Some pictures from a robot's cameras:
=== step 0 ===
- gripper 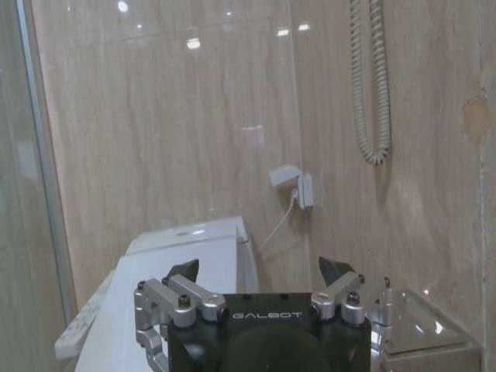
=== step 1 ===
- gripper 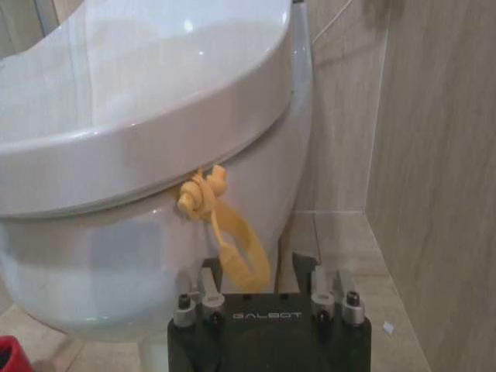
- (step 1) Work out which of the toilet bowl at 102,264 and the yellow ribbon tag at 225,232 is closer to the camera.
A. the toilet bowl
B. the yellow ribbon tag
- A.
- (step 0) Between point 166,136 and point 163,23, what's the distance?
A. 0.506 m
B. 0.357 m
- B.
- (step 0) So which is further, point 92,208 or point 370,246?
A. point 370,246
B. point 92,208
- B.
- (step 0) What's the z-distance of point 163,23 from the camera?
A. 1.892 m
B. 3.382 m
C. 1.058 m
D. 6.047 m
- C.
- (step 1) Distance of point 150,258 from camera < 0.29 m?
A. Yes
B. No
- A.
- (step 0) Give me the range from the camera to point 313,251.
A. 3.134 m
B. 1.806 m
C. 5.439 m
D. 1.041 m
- D.
